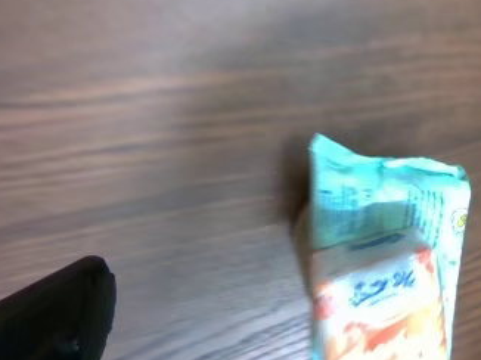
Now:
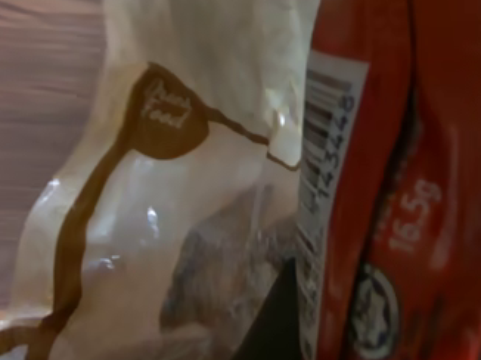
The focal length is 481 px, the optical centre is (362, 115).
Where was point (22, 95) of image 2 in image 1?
out of view
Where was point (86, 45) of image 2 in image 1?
out of view
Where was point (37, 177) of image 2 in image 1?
out of view
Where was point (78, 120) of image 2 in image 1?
out of view
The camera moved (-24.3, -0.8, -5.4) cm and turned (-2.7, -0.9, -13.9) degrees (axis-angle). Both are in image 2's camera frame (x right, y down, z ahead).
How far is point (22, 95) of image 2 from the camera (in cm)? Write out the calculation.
In image 1: out of view, so can't triangulate
Estimated depth ~ 28.2 cm
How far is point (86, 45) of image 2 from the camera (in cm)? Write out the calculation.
In image 1: out of view, so can't triangulate
Estimated depth ~ 28.3 cm
